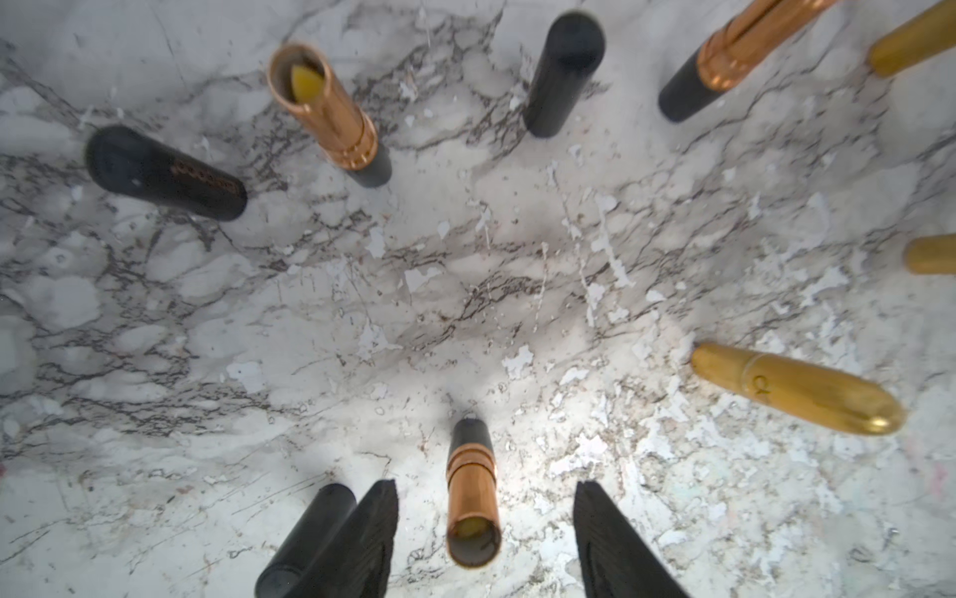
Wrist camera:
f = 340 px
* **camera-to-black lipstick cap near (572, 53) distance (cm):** 11
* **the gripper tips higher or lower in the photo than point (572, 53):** lower
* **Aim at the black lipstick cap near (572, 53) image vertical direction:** up
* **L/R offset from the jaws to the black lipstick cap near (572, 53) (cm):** 3 to the right
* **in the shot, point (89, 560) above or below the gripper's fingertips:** below
